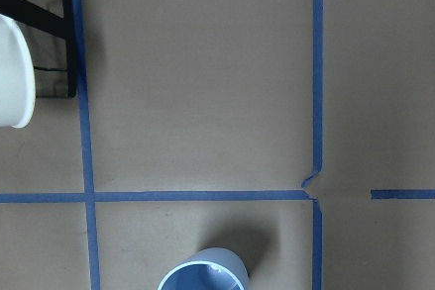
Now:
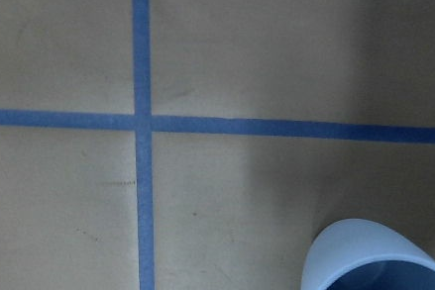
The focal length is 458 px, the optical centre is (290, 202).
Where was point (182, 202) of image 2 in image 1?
[115, 242]
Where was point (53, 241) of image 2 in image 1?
[38, 270]
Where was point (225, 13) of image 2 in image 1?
[132, 133]
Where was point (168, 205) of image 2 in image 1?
[106, 245]
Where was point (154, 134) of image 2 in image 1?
[96, 203]
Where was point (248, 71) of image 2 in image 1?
[148, 164]
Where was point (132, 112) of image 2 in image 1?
[83, 191]
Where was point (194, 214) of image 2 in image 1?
[122, 249]
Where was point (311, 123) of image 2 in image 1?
[187, 191]
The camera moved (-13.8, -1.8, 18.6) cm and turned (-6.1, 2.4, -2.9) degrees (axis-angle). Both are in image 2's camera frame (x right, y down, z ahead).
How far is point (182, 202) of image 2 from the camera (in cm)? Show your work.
In image 1: (115, 242)
Lens distortion: small
With the camera's turn undone = (115, 242) rotated by (6.1, -2.4, 2.9) degrees = (93, 184)
Parallax in x = 93 − 182 = -89 px
Pixels from centre = 93 − 290 = -197 px
Depth = (focal length × move right − pixels from centre × move ahead) ÷ parallax = (458 × (-13.8) − (-197) × 18.6) ÷ (-89) = (-6320.4 − (-3664.2)) ÷ (-89) = -2656.2 ÷ (-89) = 29.8 cm
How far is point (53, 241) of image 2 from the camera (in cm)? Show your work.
In image 1: (38, 270)
Lens distortion: small
With the camera's turn undone = (38, 270) rotated by (6.1, -2.4, 2.9) degrees = (13, 208)
Parallax in x = 13 − 53 = -40 px
Pixels from centre = 13 − 290 = -277 px
Depth = (focal length × move right − pixels from centre × move ahead) ÷ parallax = (458 × (-13.8) − (-277) × 18.6) ÷ (-40) = (-6320.4 − (-5152.2)) ÷ (-40) = -1168.2 ÷ (-40) = 29.2 cm
